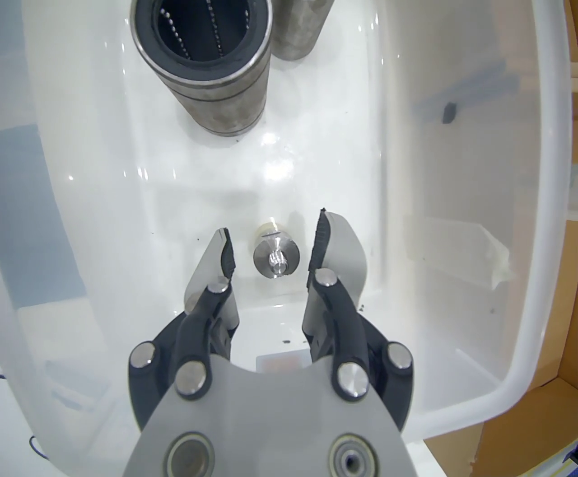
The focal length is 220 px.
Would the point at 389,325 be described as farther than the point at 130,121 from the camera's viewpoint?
Yes

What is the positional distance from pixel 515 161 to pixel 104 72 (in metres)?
0.218

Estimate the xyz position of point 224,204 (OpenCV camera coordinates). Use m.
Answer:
(-0.042, -0.017, 0.151)

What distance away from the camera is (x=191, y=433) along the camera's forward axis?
0.046 m

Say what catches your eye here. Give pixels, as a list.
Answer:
- black inner ring (211,67)
- bin wall (538,225)

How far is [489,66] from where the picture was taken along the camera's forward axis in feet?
0.260

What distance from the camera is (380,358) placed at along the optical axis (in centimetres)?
6.7

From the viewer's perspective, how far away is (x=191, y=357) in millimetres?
61

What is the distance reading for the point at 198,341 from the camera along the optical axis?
2.59 inches

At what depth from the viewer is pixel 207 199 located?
14.9 cm

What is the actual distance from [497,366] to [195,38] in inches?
8.20

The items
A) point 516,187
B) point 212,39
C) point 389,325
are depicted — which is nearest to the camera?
point 516,187

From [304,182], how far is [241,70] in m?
0.088

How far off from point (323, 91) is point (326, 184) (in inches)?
2.51

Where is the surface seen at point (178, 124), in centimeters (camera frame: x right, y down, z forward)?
(-7.0, -6.8, 13.8)

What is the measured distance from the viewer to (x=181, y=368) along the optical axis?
0.185 ft

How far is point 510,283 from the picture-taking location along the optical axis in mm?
83

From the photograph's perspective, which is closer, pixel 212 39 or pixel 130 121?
pixel 212 39
